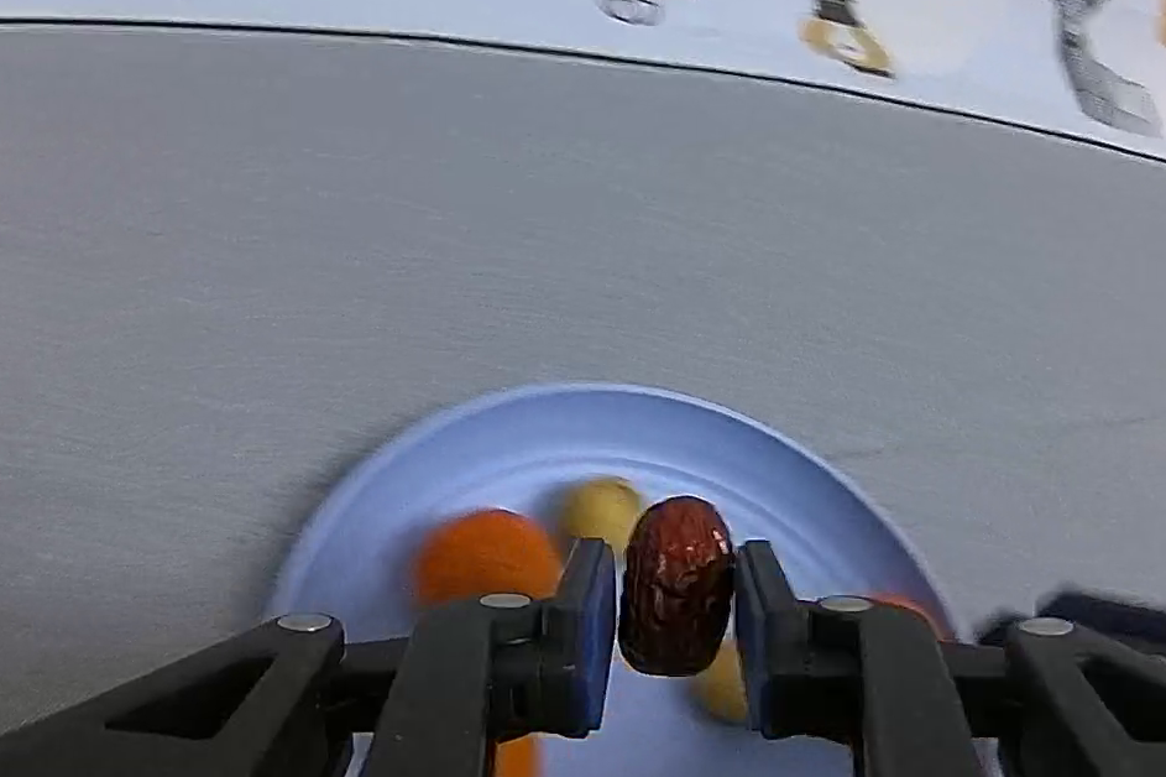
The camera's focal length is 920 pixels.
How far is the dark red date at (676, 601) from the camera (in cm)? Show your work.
Real size ≈ 3.0 cm
Edge pixels: (670, 677), (686, 496)
Size in the image = √((686 − 670)² + (677 − 496)²) = 182 px
Depth = focal length × real size ÷ size in the image = 920 × 3.0 ÷ 182 = 15.2 cm
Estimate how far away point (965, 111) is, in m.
0.520
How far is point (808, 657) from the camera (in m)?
0.103
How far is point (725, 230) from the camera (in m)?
0.369
